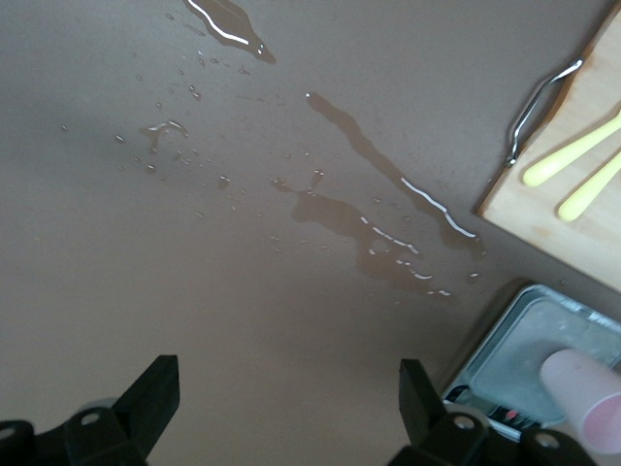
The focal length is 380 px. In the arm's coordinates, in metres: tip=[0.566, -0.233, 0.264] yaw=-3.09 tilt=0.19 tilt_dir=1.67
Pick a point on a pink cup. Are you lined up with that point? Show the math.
Pink cup: at (583, 385)
Spot straight below the gripper: (301, 225)
Gap right in the picture ≈ 0.284 m
Gap up in the picture ≈ -0.152 m
Picture right, in the arm's axes = (cos(yaw), sin(yaw)) = (cos(-3.09), sin(-3.09)) = (-0.999, -0.052)
Picture up, in the arm's axes = (-sin(yaw), cos(yaw)) = (0.052, -0.999)
Move = gap right · picture right + gap up · picture up = 0.284 · (-0.999, -0.052) + (-0.152) · (0.052, -0.999) = (-0.292, 0.137) m
Target = tip + move = (0.566, -0.233) + (-0.292, 0.137) = (0.274, -0.096) m
Length of the move = √((-0.292)² + 0.137²) = 0.323 m
Lined up (within 0.02 m)? 0.323 ≥ 0.02, so no
